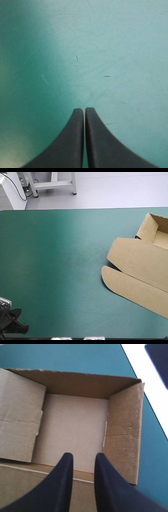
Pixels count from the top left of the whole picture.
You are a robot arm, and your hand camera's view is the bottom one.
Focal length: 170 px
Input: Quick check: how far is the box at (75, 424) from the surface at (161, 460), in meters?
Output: It's about 0.201 m.
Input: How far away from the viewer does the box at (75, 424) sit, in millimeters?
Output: That's 410 mm.
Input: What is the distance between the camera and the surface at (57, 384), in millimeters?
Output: Estimated at 367 mm.
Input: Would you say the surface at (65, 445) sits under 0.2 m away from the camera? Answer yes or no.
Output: No
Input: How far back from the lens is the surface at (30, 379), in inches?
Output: Roughly 14.0 in.
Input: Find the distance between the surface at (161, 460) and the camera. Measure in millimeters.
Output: 371 mm, roughly.
